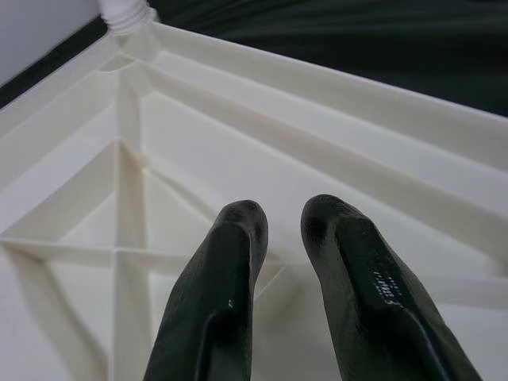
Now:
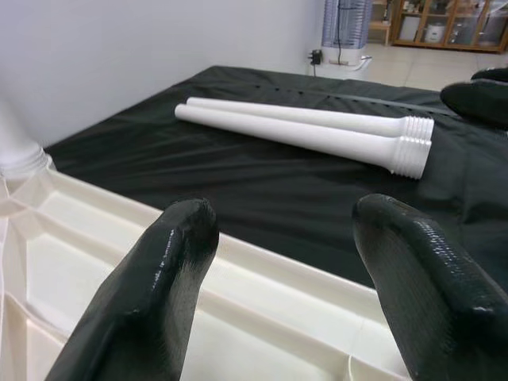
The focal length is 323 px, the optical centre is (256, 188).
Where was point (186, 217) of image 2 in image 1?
on the gripper
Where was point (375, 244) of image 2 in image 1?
on the gripper
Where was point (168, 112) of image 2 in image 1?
out of view
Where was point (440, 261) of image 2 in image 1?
on the gripper
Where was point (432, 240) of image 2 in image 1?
on the gripper
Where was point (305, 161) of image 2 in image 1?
out of view
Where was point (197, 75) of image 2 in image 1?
out of view
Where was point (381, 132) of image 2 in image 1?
out of view
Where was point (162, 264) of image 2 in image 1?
on the gripper
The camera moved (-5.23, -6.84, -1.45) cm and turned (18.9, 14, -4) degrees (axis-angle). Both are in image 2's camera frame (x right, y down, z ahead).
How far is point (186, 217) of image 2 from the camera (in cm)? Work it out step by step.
In image 1: it moves with the camera, so can't triangulate
Depth by eye ≈ 8.2 cm
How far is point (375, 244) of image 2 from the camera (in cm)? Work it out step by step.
In image 1: it moves with the camera, so can't triangulate
Depth by eye ≈ 8.8 cm
